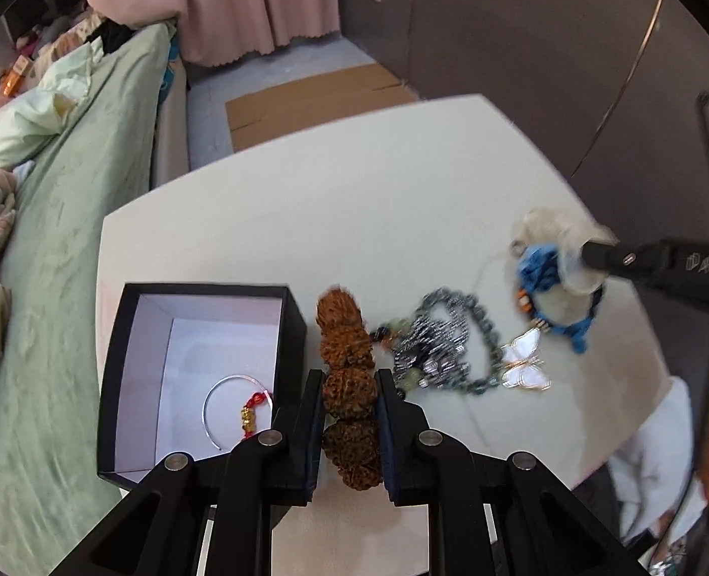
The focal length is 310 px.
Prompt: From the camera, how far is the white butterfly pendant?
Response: approximately 17.5 centimeters

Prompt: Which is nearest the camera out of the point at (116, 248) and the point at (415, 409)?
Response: the point at (415, 409)

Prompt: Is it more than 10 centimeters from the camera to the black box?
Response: yes

